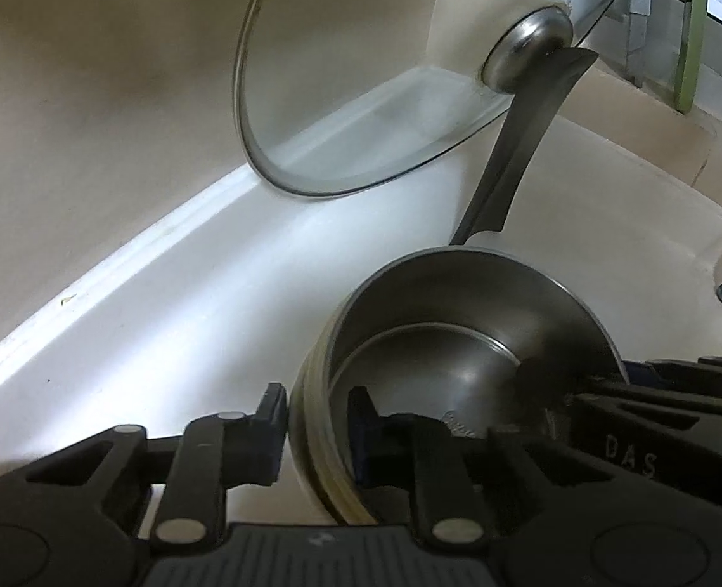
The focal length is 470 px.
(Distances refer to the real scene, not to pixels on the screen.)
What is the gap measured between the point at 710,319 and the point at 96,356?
0.457m

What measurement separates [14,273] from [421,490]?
6.88 inches

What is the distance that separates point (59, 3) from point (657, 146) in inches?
17.85

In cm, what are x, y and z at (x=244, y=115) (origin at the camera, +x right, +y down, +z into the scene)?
(-5.3, -8.2, 20.3)

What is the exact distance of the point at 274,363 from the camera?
0.251m

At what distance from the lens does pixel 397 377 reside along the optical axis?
0.640 feet

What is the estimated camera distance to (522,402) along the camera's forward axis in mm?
189

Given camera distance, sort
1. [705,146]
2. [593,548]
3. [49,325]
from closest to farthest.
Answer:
[593,548] < [49,325] < [705,146]

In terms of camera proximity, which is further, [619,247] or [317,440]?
[619,247]

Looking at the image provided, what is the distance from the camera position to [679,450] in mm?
88

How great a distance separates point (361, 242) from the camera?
32.6 cm

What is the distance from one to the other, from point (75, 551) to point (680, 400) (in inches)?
5.59

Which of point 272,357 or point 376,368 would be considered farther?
point 272,357

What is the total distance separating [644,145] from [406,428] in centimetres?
40.1

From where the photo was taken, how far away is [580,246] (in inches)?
14.33

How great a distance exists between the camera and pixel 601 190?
40.8 centimetres

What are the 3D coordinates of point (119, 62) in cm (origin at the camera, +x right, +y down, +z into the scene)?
(-9.3, -9.1, 15.1)

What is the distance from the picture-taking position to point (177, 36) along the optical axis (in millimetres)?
170

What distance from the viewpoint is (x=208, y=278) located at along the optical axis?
262 millimetres

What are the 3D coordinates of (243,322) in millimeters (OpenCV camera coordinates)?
(-67, 17, 265)

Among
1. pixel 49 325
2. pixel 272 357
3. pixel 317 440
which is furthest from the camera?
pixel 272 357

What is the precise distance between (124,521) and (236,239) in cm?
21.6

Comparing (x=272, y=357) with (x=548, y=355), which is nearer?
(x=548, y=355)
